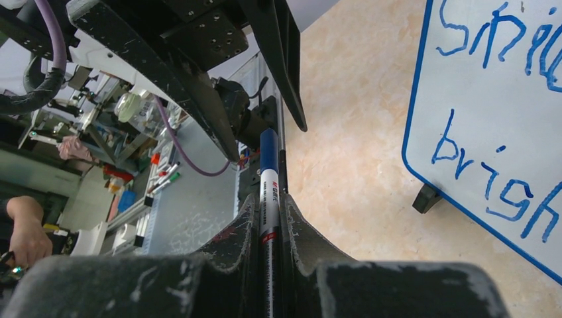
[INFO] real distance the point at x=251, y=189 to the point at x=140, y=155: 146 inches
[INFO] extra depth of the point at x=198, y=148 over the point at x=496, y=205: 22 inches
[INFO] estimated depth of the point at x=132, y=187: 143 inches
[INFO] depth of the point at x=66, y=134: 114 inches
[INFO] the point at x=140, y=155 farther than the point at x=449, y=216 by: 137 inches
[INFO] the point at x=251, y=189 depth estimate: 21 inches
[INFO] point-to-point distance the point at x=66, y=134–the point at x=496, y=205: 141 inches
